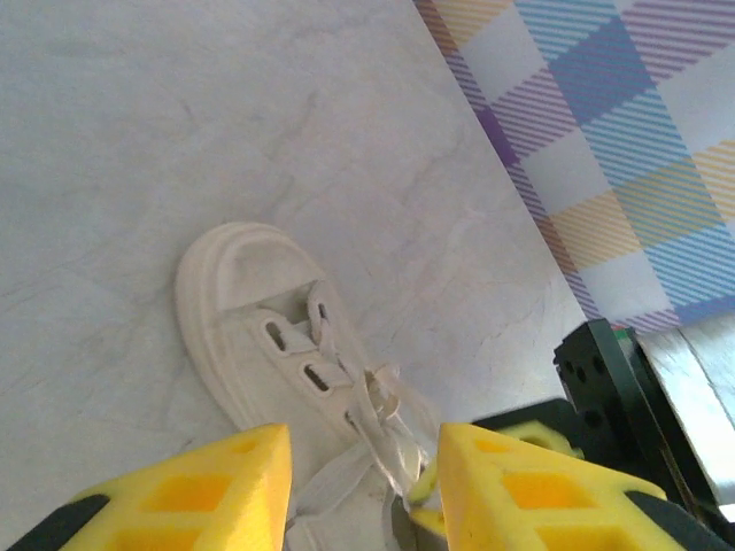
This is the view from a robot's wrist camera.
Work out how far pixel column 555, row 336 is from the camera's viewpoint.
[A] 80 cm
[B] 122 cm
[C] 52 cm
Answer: [C]
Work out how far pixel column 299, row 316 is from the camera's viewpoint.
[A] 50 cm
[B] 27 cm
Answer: [B]
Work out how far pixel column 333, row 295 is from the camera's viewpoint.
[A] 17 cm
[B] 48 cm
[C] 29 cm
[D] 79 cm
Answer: [C]
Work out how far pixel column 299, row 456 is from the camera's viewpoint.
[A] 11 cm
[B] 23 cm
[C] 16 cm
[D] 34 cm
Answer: [B]
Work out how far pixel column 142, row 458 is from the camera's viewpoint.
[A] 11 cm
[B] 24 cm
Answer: [B]
